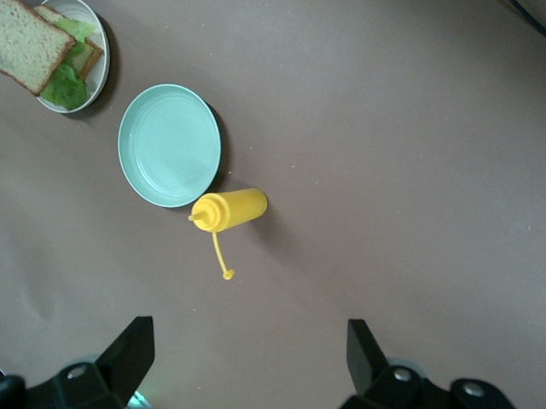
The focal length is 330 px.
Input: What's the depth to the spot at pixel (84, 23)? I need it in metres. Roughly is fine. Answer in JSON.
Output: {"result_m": 0.56}
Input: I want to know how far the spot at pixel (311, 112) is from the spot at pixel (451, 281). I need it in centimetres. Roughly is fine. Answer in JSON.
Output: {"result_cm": 30}
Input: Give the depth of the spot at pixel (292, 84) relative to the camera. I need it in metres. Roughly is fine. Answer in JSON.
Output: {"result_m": 0.48}
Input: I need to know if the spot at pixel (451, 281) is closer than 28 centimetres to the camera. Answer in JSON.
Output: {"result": false}
